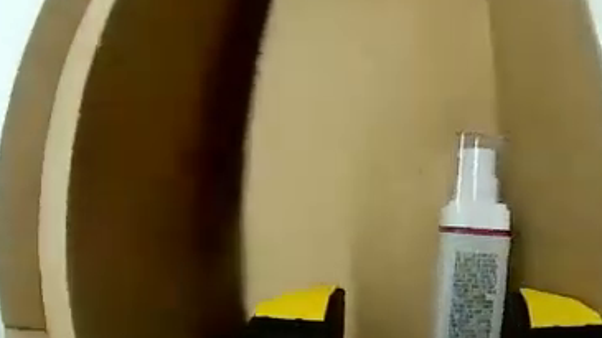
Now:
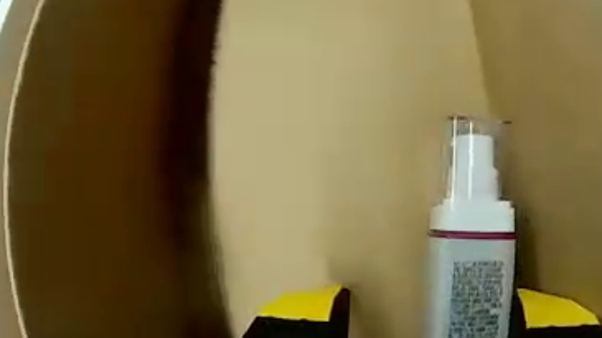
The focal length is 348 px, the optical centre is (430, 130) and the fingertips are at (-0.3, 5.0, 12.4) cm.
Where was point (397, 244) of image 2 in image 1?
[412, 235]
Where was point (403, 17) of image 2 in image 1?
[432, 37]
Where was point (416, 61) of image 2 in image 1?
[439, 78]
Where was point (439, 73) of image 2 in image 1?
[457, 90]
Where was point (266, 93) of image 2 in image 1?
[307, 91]
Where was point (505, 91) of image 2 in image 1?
[512, 110]
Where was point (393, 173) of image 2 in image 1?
[411, 174]
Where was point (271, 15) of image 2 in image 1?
[317, 23]
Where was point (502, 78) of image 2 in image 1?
[510, 98]
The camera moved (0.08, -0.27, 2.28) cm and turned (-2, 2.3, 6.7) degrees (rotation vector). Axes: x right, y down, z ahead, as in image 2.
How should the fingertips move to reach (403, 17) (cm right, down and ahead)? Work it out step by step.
Match in image 1: (432, 37)
Lens distortion: small
With the camera's turn undone = (432, 37) rotated by (2, -2.3, -6.7) degrees = (406, 25)
Parallax in y = 25 − 17 = 8 px, too small to triangulate
Depth ≈ 15.5 cm
Right of the camera ≈ -1.3 cm
Down from the camera ≈ -5.3 cm
Offset = (right, down, depth) − fingertips = (-1.3, -5.3, 15.5) − (-0.3, 5.0, 12.4) = (-1.0, -10.3, 3.1) cm
Between the fingers? no
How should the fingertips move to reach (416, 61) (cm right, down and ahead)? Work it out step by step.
Match in image 1: (439, 78)
Lens distortion: small
With the camera's turn undone = (439, 78) rotated by (2, -2.3, -6.7) degrees = (418, 66)
Parallax in y = 66 − 61 = 5 px, too small to triangulate
Depth ≈ 15.0 cm
Right of the camera = (x − centre x) × depth / focal length = (416 − 430) × 15.0 / 348 = -0.6 cm
Down from the camera = (y − centre y) × depth / focal length = (61 − 130) × 15.0 / 348 = -3.0 cm
Offset = (right, down, depth) − fingertips = (-0.6, -3.0, 15.0) − (-0.3, 5.0, 12.4) = (-0.3, -8.0, 2.6) cm
Between the fingers? no
